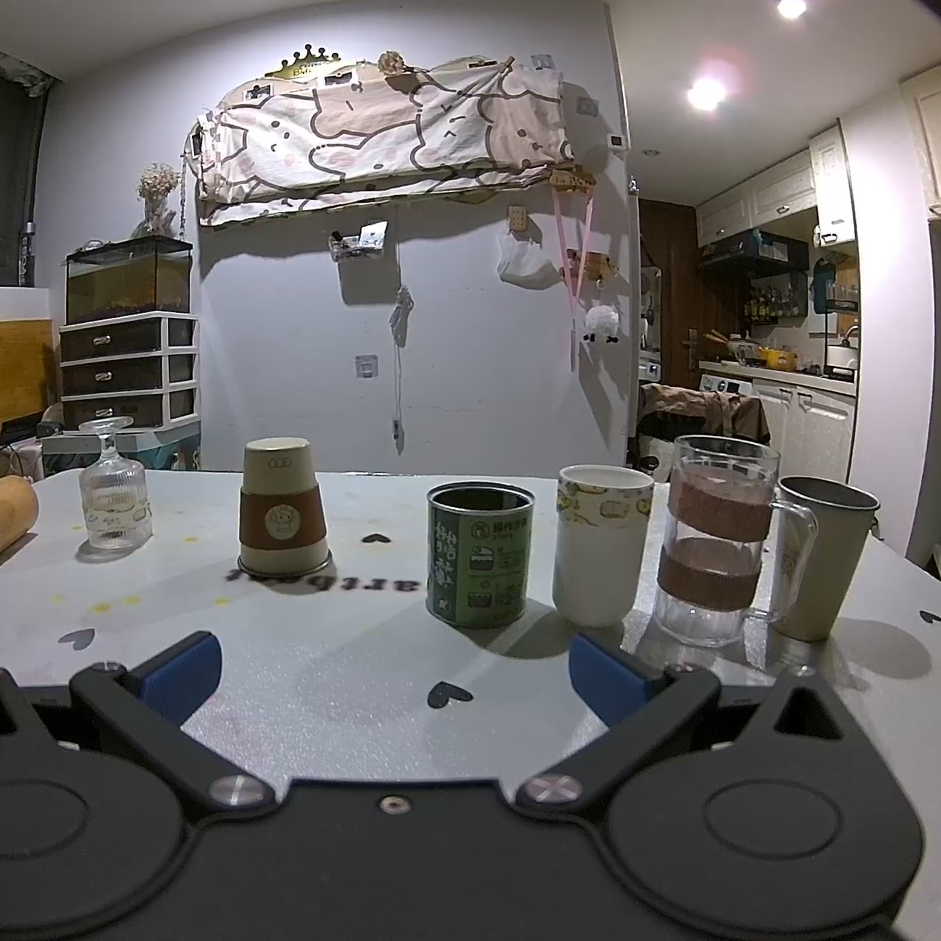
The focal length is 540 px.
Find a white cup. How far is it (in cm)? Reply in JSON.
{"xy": [603, 545], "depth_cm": 31.6}
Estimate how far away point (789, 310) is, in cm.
235.3
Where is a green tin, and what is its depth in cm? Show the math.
Position in the image: (479, 554)
Endpoints: (428, 551), (529, 558)
Size in pixels = sqrt((529 - 428)^2 + (558 - 551)^2) = 101 px
Real size: about 6.7 cm
Distance from the camera = focal length * real size / size in pixels = 540 * 6.7 / 101 = 35.8 cm
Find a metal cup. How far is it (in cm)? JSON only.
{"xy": [824, 558], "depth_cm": 26.5}
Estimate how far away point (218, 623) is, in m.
0.35
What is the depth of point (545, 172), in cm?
105.8
